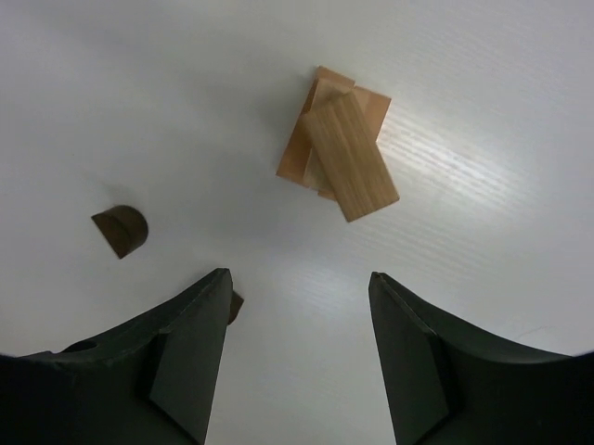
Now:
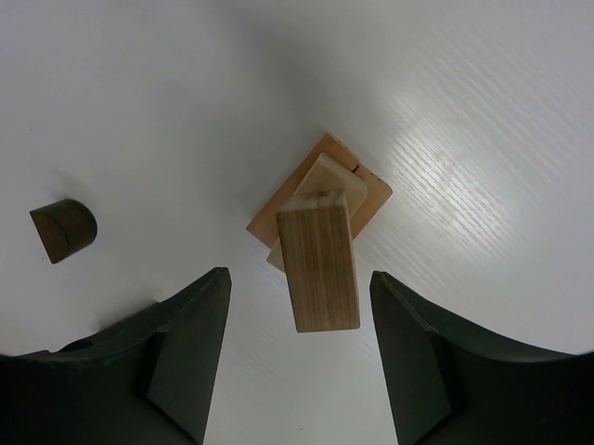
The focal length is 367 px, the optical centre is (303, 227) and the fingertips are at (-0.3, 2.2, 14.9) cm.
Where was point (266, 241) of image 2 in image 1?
[297, 177]
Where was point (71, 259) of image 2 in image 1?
[135, 252]
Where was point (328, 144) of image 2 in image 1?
[323, 73]
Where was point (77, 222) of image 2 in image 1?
[132, 219]
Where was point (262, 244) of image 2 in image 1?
[293, 183]
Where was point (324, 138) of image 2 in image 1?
[318, 70]
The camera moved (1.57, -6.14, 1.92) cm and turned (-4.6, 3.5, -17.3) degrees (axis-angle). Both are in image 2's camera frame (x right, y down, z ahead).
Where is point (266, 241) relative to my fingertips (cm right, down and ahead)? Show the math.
In image 1: (297, 177)
Lens distortion: small
Without the rotation = (297, 177) rotated by (4.6, -3.5, 17.3) degrees = (294, 144)
Shift in y = 144 - 241 = -97 px
Pixels from centre = 144 - 227 = -83 px
Depth = (focal length × move down - pixels from centre × move ahead) / shift = (367 × (-6.14) - (-83) × 1.92) / (-97) = (-2253.38 - (-159.36)) / (-97) = -2094.02 / (-97) = 21.6 cm
Right of the camera = (x - centre x) × depth / focal length = (266 - 303) × 21.6 / 367 = -2.2 cm
Down from the camera = (y - centre y) × depth / focal length = (241 - 227) × 21.6 / 367 = 0.8 cm
From the fingertips = (right, down, depth) - fingertips = (-2.2, 0.8, 21.6) - (-0.3, 2.2, 14.9) = (-1.9, -1.4, 6.7) cm
Is that point where the fingertips would close? no
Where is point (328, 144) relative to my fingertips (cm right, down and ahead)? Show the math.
In image 1: (323, 73)
Lens distortion: small
Without the rotation = (323, 73) rotated by (4.6, -3.5, 17.3) degrees = (352, 49)
Shift in y = 49 - 144 = -95 px
Pixels from centre = 49 - 227 = -178 px
Depth = (focal length × move down - pixels from centre × move ahead) / shift = (367 × (-6.14) - (-178) × 1.92) / (-95) = (-2253.38 - (-341.76)) / (-95) = -1911.62 / (-95) = 20.1 cm
Right of the camera = (x - centre x) × depth / focal length = (328 - 303) × 20.1 / 367 = 1.4 cm
Down from the camera = (y - centre y) × depth / focal length = (144 - 227) × 20.1 / 367 = -4.5 cm
From the fingertips = (right, down, depth) - fingertips = (1.4, -4.5, 20.1) - (-0.3, 2.2, 14.9) = (1.7, -6.7, 5.2) cm
Is that point where the fingertips would close? no
